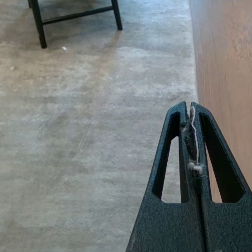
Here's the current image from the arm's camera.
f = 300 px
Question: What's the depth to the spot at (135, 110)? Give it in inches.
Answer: 49.2 in

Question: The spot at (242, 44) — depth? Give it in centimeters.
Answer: 148.5 cm

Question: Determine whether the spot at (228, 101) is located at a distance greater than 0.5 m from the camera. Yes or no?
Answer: yes

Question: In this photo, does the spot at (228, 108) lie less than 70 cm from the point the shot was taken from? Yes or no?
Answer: no

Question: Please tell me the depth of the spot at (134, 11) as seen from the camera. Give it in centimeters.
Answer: 168.9 cm

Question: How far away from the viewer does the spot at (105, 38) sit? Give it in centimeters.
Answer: 154.8 cm

